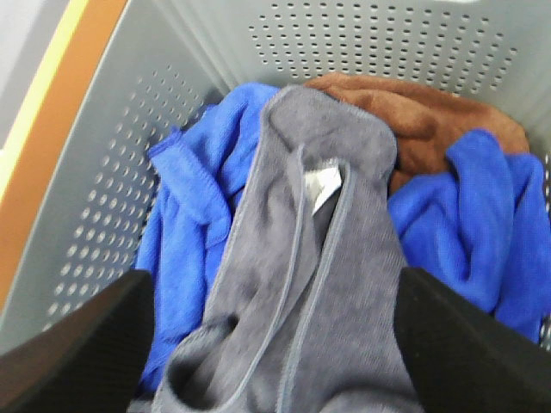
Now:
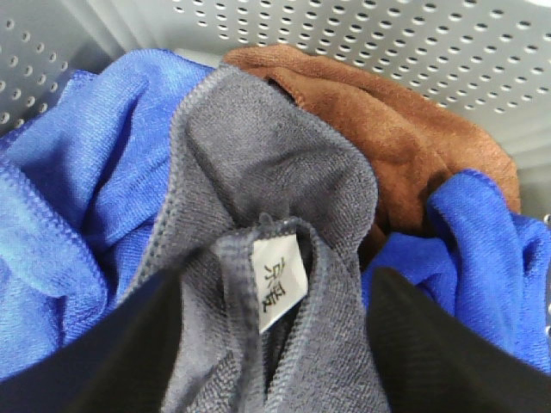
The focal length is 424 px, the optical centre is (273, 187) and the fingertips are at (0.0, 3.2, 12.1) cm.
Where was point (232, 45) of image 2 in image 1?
[301, 80]
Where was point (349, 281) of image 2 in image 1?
[374, 191]
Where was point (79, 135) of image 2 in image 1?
[212, 131]
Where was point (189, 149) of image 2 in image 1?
[271, 129]
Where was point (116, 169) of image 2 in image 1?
[232, 151]
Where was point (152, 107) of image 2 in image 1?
[251, 114]
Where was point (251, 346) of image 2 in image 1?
[308, 216]
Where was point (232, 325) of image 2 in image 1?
[297, 213]
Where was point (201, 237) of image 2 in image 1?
[279, 171]
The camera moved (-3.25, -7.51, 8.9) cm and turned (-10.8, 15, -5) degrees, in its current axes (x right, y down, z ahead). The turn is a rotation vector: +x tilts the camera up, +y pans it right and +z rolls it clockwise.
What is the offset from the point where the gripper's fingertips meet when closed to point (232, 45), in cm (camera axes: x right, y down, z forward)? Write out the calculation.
Match in image 1: (301, 80)
Lens distortion: small
With the camera's turn undone = (301, 80) rotated by (10.8, -15, 5) degrees = (201, -15)
Disparity in y = -15 - 45 = -60 px
Pixels from centre = -15 - 187 = -202 px
Depth = (focal length * move down - pixels from centre * move ahead) / disparity = (424 * (-7.51) - (-202) * 8.9) / (-60) = (-3184.24 - (-1797.8)) / (-60) = -1386.44 / (-60) = 23.1 cm
Right of the camera = (x - centre x) * depth / focal length = (232 - 273) * 23.1 / 424 = -2.2 cm
Down from the camera = (y - centre y) * depth / focal length = (45 - 187) * 23.1 / 424 = -7.7 cm
From the fingertips = (right, down, depth) - fingertips = (-2.2, -7.7, 23.1) - (0.0, 3.2, 12.1) = (-2.2, -10.9, 11.0) cm
Is that point where the fingertips would close? no
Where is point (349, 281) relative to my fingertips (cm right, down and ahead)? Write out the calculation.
Match in image 1: (374, 191)
Lens distortion: small
With the camera's turn undone = (374, 191) rotated by (10.8, -15, 5) degrees = (264, 115)
Disparity in y = 115 - 281 = -166 px
Pixels from centre = 115 - 187 = -72 px
Depth = (focal length * move down - pixels from centre * move ahead) / disparity = (424 * (-7.51) - (-72) * 8.9) / (-166) = (-3184.24 - (-640.8)) / (-166) = -2543.44 / (-166) = 15.3 cm
Right of the camera = (x - centre x) * depth / focal length = (349 - 273) * 15.3 / 424 = 2.7 cm
Down from the camera = (y - centre y) * depth / focal length = (281 - 187) * 15.3 / 424 = 3.4 cm
From the fingertips = (right, down, depth) - fingertips = (2.7, 3.4, 15.3) - (0.0, 3.2, 12.1) = (2.7, 0.2, 3.2) cm
Is that point where the fingertips would close? no
